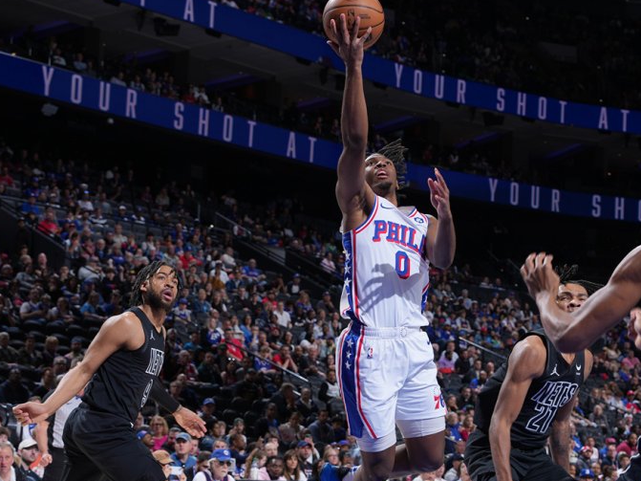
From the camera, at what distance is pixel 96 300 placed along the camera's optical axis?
60.4ft

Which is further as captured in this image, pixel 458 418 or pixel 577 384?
pixel 458 418

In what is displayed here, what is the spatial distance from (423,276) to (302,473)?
7.69m

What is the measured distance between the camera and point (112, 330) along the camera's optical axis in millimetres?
6556

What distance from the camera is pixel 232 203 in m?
31.0

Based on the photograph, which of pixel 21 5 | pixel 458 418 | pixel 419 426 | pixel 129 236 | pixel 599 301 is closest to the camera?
pixel 599 301

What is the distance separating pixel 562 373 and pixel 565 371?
0.02 metres

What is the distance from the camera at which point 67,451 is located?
21.8 ft

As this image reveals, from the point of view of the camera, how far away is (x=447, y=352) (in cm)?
2276

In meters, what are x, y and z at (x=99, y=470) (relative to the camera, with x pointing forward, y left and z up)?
(6.54, 1.29, -1.35)

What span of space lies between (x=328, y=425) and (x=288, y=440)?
1.08 metres

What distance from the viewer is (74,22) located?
3102 centimetres

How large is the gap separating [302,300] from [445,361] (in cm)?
328

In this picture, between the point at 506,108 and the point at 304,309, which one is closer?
the point at 304,309

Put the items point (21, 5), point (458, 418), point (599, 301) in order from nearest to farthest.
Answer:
1. point (599, 301)
2. point (458, 418)
3. point (21, 5)

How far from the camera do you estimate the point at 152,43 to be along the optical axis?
3250cm

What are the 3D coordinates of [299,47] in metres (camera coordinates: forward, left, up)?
(31.13, 0.58, 5.39)

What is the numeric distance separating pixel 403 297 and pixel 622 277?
2535 mm

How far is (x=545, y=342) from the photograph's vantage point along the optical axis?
6.34m

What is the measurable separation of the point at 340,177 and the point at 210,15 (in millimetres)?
24021

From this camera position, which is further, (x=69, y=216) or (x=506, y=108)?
(x=506, y=108)

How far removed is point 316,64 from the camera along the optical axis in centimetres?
3222

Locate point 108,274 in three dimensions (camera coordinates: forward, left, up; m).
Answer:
(20.30, 3.84, -0.63)
